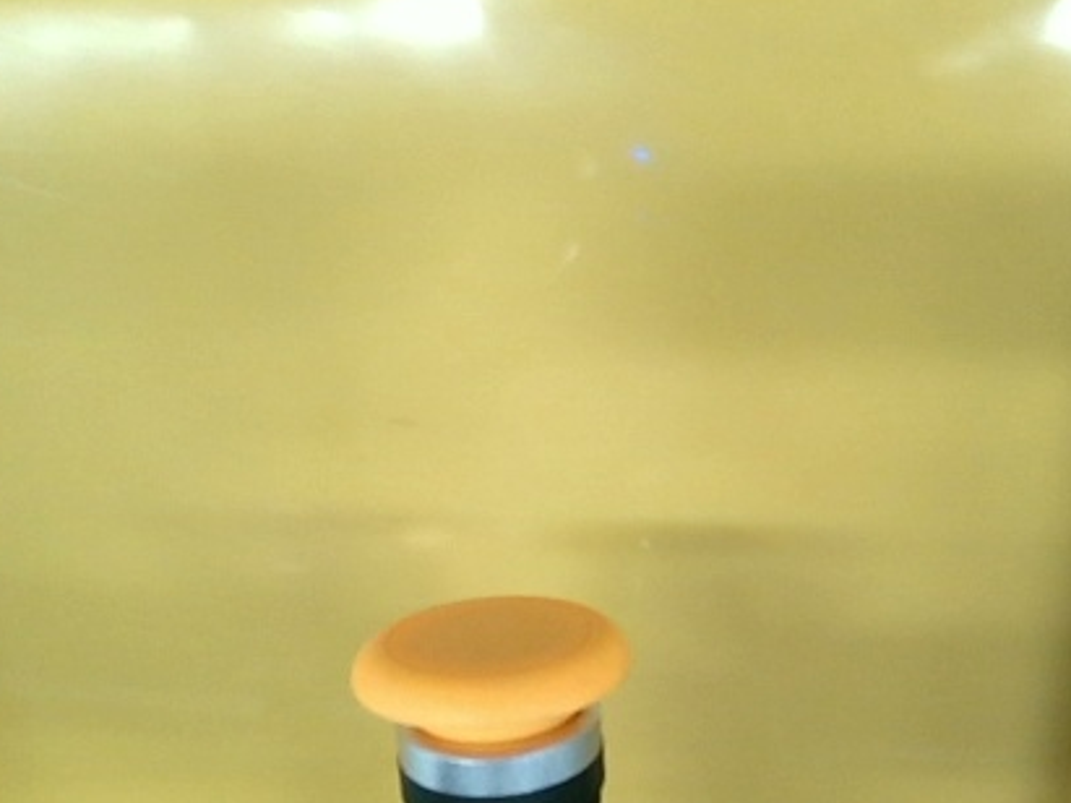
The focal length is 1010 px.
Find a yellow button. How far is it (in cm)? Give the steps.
Position in the image: (485, 671)
Edges: (353, 672), (626, 672)
Span in pixels = 626 - 353 = 273 px
Real span: about 3.9 cm
Depth = focal length * real span / span in pixels = 1010 * 3.9 / 273 = 14.4 cm
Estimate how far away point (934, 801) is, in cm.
23.3
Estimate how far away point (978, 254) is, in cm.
18.7
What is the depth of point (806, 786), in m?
0.233
